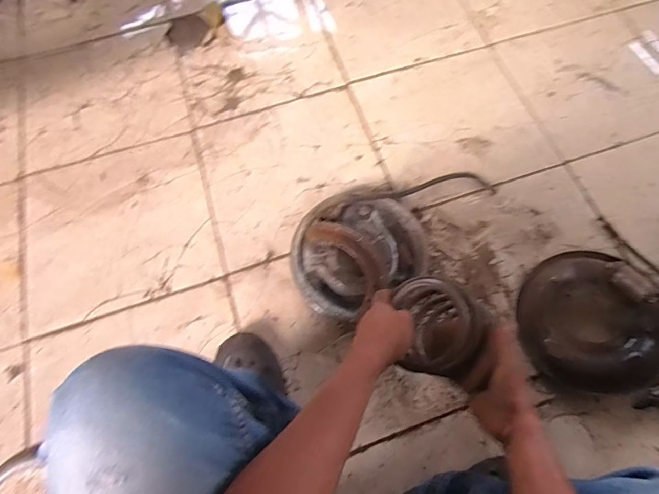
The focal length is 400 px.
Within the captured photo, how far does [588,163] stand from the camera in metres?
0.887

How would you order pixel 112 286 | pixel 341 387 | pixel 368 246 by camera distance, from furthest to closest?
pixel 112 286
pixel 368 246
pixel 341 387

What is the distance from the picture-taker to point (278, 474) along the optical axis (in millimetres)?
357

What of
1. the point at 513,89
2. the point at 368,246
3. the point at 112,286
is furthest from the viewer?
the point at 513,89

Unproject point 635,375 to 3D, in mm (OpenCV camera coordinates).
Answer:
(555, 233, 678)

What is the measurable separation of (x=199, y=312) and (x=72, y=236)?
1.107ft

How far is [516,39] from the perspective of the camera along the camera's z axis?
1.056m

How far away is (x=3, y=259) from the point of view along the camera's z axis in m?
0.925

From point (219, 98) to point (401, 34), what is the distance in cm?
52.1

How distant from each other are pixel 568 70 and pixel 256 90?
819mm

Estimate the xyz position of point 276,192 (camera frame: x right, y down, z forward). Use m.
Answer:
(-0.118, -0.125, 0.945)

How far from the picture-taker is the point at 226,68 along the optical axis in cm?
111.6

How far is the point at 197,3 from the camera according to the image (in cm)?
123.2

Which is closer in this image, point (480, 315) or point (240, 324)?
point (480, 315)

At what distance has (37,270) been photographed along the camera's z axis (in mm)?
892

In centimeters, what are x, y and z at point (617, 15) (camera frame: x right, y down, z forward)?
(81.5, -65.6, 106.0)

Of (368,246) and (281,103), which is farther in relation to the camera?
(281,103)

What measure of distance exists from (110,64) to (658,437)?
1.510 meters

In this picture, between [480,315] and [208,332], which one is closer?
[480,315]

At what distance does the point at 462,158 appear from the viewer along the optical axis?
0.918 meters

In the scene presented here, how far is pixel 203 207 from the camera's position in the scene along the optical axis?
95.1cm

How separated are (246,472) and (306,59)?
101.4 centimetres

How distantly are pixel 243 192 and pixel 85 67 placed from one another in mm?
601
